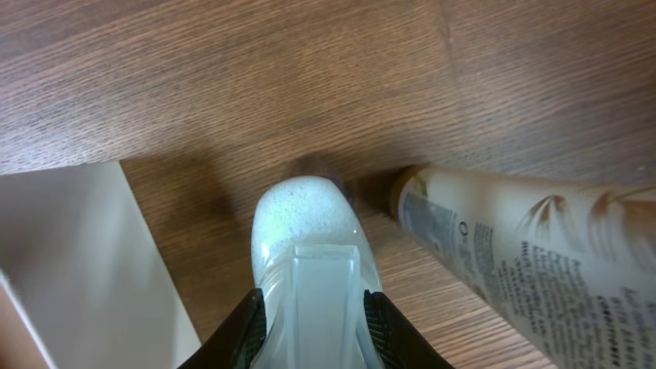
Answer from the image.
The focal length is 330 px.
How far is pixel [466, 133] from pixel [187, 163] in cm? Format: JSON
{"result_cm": 19}

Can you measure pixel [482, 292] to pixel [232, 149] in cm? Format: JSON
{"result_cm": 17}

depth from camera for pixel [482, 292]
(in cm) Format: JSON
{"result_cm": 12}

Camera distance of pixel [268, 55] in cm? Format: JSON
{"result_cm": 21}

